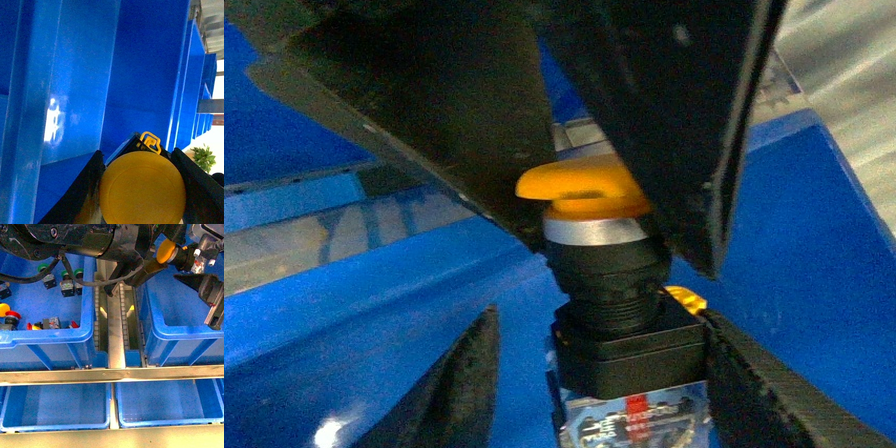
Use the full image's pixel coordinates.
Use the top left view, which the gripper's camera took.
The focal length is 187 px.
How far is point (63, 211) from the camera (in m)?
0.06
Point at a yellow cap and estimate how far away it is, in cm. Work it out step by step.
Location: (143, 188)
Opposite edges: (99, 187), (184, 187)
Apparent span = 184 - 99 = 85 px
Physical span ≈ 3.5 cm
Depth = focal length × physical span / apparent span = 187 × 3.5 / 85 = 7.7 cm
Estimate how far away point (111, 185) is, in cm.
7.6
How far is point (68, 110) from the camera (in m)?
0.39
